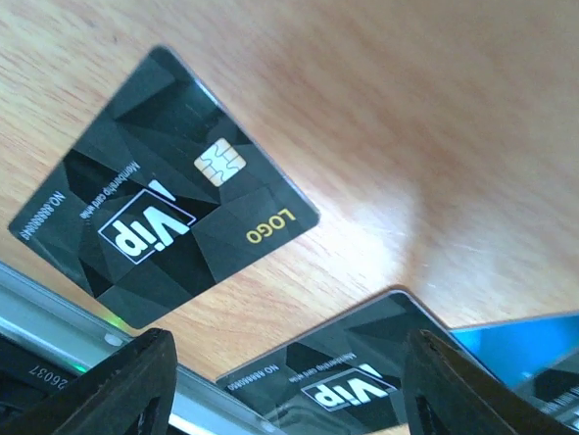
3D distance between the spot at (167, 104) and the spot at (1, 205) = 7 cm
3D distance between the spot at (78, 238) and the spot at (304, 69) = 9 cm
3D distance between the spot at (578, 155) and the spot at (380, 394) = 9 cm
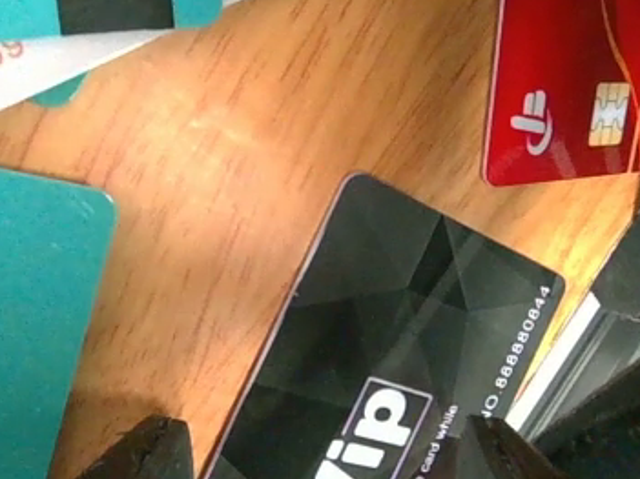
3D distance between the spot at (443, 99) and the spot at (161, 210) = 4 cm
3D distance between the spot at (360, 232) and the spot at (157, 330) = 3 cm
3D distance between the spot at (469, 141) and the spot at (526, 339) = 4 cm
